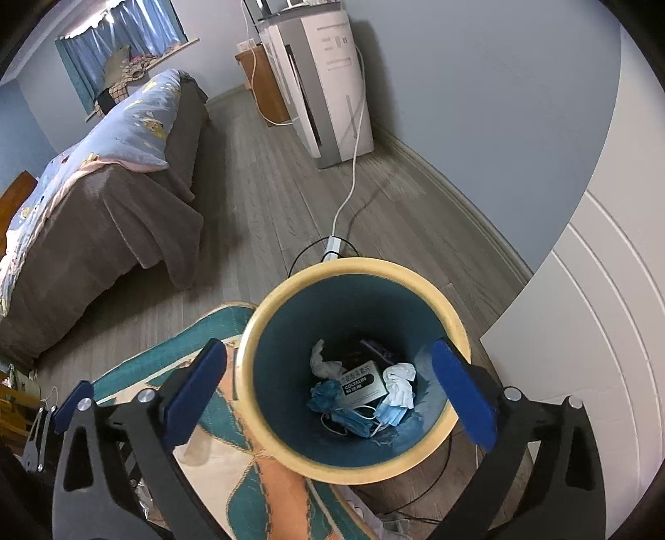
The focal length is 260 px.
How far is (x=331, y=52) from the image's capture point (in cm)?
55.6

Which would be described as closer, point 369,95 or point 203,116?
point 369,95

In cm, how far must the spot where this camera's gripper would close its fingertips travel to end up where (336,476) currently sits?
17.0

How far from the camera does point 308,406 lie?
40.2cm

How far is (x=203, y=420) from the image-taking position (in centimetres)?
26.9

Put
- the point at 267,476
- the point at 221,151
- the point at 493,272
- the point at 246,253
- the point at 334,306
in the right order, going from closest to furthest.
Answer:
the point at 267,476, the point at 334,306, the point at 493,272, the point at 246,253, the point at 221,151

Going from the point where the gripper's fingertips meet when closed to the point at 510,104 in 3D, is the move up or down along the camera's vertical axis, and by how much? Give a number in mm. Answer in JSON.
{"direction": "up", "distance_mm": 329}

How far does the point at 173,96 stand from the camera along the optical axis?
0.90m

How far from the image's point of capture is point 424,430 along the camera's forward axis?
214 millimetres

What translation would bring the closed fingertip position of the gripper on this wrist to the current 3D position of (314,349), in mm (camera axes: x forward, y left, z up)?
(291, 25, -95)

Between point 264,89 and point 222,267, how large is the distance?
1026 mm

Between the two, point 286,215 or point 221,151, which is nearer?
point 286,215

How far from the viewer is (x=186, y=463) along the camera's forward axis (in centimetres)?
24.0

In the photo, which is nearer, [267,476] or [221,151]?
[267,476]

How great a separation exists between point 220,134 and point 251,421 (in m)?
1.76

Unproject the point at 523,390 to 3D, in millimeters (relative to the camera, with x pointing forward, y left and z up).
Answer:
(315, -341, -208)

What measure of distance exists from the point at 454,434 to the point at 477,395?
453 mm

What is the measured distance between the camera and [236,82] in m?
2.18

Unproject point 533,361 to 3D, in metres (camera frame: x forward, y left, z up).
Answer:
(0.277, -0.311, -0.135)

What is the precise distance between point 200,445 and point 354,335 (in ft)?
1.03

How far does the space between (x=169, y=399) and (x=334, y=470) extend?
0.21 m

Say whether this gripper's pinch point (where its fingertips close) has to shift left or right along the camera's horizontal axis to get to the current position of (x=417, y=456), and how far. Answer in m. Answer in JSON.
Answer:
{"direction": "right", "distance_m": 0.082}

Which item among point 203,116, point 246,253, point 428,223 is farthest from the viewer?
point 203,116

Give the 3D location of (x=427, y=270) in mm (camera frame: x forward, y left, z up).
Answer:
(583, -236, 4)

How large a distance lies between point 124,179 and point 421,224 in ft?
2.71

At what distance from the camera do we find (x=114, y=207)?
473 mm

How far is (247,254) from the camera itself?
2.450 ft
